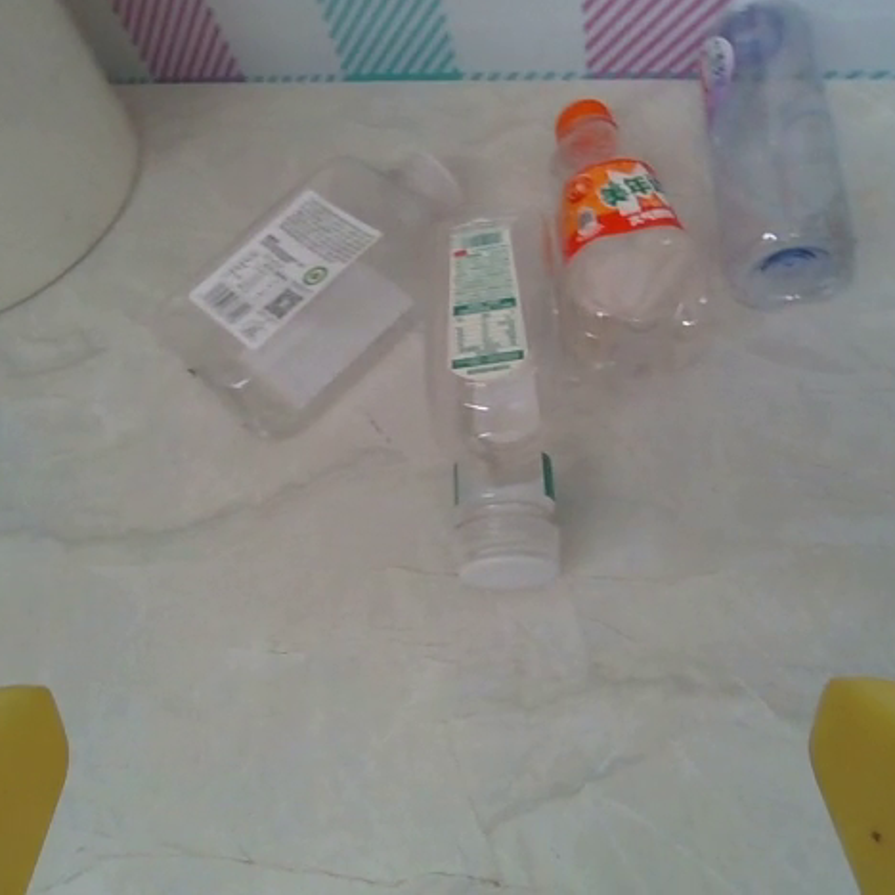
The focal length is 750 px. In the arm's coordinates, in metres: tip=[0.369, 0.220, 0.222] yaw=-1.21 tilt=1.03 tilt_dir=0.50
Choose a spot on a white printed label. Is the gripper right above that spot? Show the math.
White printed label: pixel (310, 243)
Spot straight below the gripper: (567, 837)
Error right in the image ≈ -0.095 m
Error up in the image ≈ 0.258 m
Image right, in the arm's axes = (cos(yaw), sin(yaw)) = (cos(-1.21), sin(-1.21)) = (0.353, -0.936)
Image up, in the arm's axes = (-sin(yaw), cos(yaw)) = (0.936, 0.353)
Move = error right * image right + error up * image up = -0.095 * (0.353, -0.936) + 0.258 * (0.936, 0.353) = (0.208, 0.180) m
Target = tip + move = (0.369, 0.220) + (0.208, 0.180) = (0.577, 0.400) m
Length of the move = sqrt(0.208^2 + 0.180^2) = 0.275 m
Lined up (within 0.02 m)? 0.275 >= 0.02, so no
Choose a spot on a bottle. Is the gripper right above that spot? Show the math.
Bottle: pixel (779, 182)
Spot straight below the gripper: (567, 837)
Error right in the image ≈ 0.120 m
Error up in the image ≈ 0.245 m
Image right, in the arm's axes = (cos(yaw), sin(yaw)) = (cos(-1.21), sin(-1.21)) = (0.353, -0.936)
Image up, in the arm's axes = (-sin(yaw), cos(yaw)) = (0.936, 0.353)
Move = error right * image right + error up * image up = 0.120 * (0.353, -0.936) + 0.245 * (0.936, 0.353) = (0.272, -0.026) m
Target = tip + move = (0.369, 0.220) + (0.272, -0.026) = (0.641, 0.194) m
Length of the move = sqrt(0.272^2 + (-0.026)^2) = 0.273 m
Lined up (within 0.02 m)? 0.273 >= 0.02, so no
